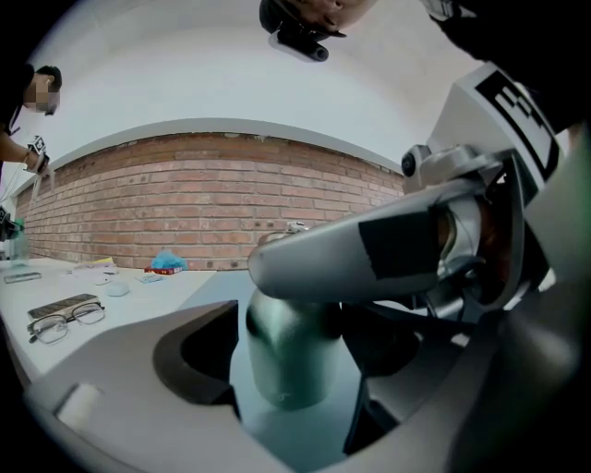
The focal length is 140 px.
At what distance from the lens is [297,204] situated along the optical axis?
0.647 metres

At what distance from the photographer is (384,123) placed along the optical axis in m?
0.749

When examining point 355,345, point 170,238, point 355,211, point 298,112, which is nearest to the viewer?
point 355,345

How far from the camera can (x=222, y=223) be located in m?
0.537

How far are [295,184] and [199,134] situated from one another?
53.8cm

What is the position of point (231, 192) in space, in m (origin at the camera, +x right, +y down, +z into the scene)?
(-0.280, -0.195, 0.551)

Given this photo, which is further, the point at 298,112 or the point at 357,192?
the point at 357,192

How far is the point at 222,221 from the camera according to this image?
537 mm

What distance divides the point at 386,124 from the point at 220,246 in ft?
4.366

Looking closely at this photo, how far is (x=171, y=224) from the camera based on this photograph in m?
0.464

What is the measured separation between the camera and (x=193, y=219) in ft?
1.630

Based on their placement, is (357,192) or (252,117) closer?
(252,117)

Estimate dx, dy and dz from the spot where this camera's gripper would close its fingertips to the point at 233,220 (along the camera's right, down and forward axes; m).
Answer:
(-0.274, -0.127, 0.442)

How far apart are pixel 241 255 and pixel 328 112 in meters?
0.845

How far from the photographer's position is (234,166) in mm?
556

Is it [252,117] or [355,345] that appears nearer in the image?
[355,345]

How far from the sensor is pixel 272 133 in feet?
1.817

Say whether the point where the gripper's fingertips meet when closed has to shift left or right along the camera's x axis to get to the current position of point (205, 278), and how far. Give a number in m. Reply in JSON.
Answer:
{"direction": "left", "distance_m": 0.318}

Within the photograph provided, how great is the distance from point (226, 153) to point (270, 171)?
22.0cm

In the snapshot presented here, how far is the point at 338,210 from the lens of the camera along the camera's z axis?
72.1 centimetres

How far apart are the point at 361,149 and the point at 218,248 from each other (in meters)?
0.871

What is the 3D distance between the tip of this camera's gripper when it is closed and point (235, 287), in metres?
0.334

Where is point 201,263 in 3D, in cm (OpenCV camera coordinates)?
(-38.9, 10.6, 50.4)

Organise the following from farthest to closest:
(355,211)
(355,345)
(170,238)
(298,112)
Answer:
(355,211)
(298,112)
(170,238)
(355,345)

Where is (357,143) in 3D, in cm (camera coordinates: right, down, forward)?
(32.7, -50.7, 63.2)

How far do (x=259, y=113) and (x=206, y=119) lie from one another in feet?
0.745

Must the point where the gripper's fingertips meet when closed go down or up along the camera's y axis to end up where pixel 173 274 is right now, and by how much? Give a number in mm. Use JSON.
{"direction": "down", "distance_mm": 77}
